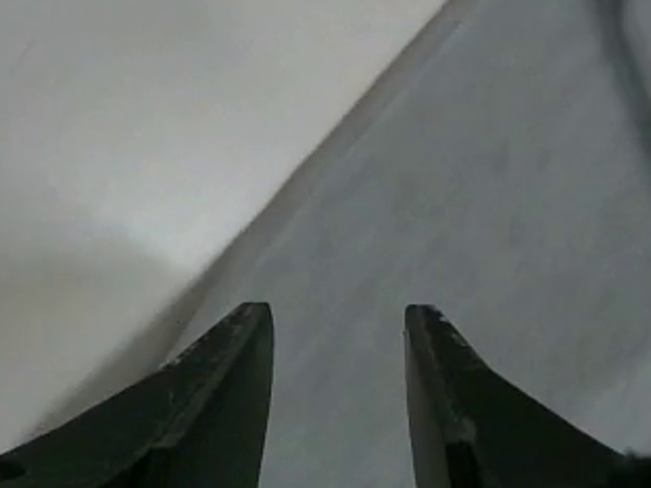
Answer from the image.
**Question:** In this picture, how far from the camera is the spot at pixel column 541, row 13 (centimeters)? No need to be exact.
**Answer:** approx. 26cm

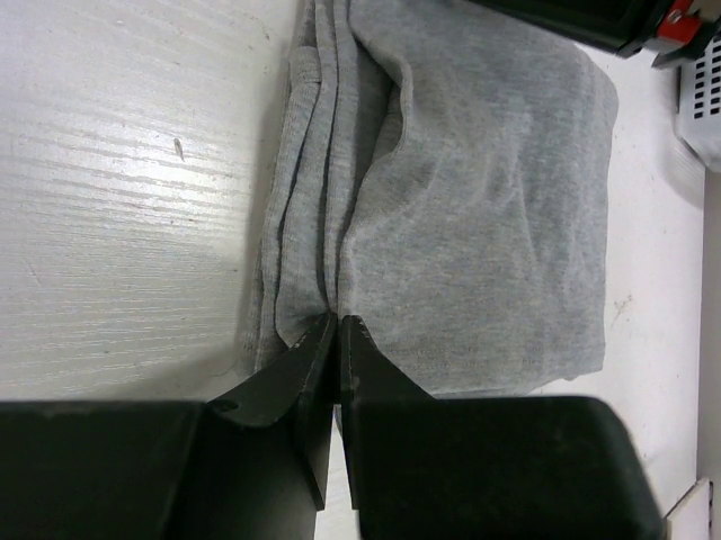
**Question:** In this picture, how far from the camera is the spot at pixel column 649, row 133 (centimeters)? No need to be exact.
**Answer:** approx. 41cm

